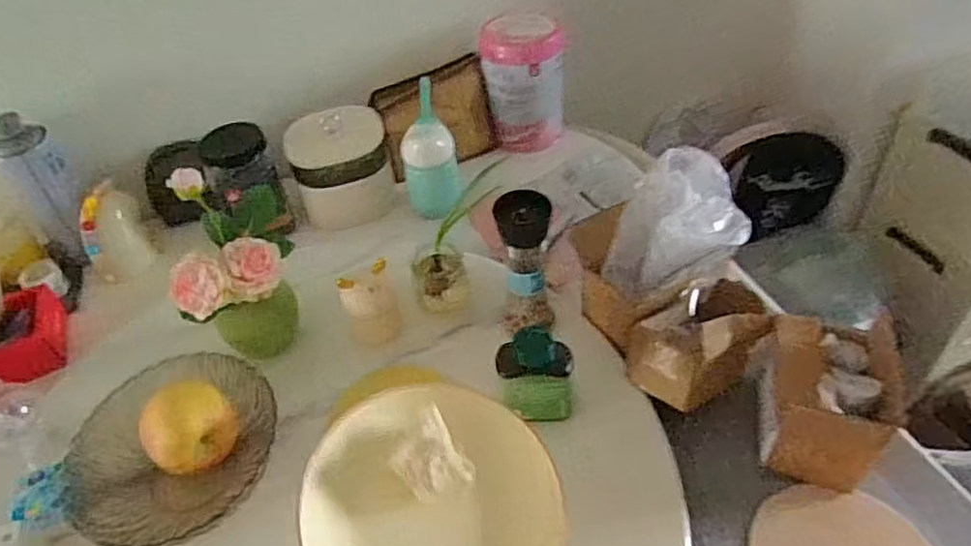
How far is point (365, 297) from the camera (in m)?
0.75
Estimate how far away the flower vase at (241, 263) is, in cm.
75.6
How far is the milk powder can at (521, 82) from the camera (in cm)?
107.8
